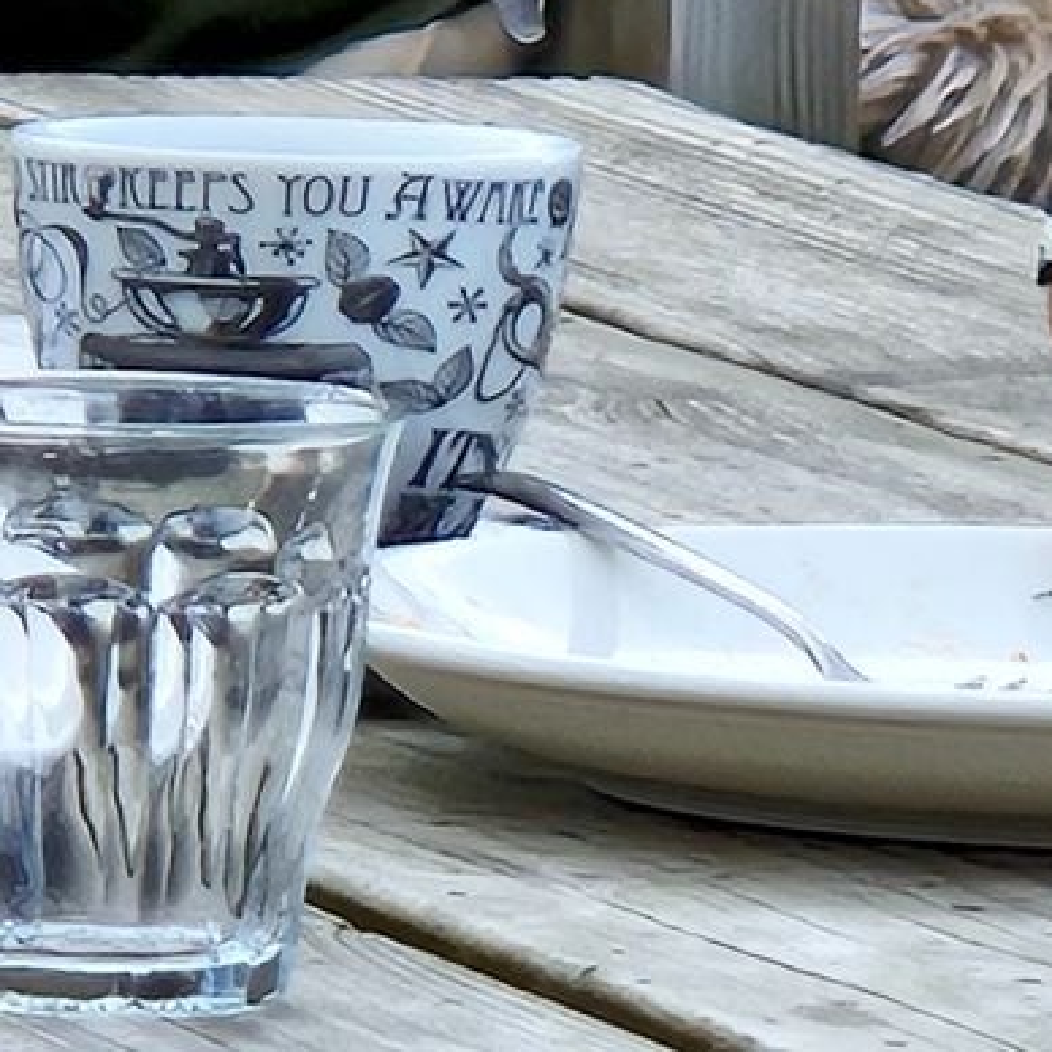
### What's the distance to the ceramic mug near (310, 269) from the camera position?
112.9 cm

### What's the distance to the metal spoon near (662, 557) from the camera position?
112.3 cm

### What's the distance to pixel (435, 451) from the camera position?
116.1 cm

### What's the distance to pixel (101, 250) from the camera position?
112.7 cm

### What's the distance to pixel (649, 790) from the camera position?
104.4 cm

### What's the distance to pixel (117, 199) from the camera position?
112.4 cm

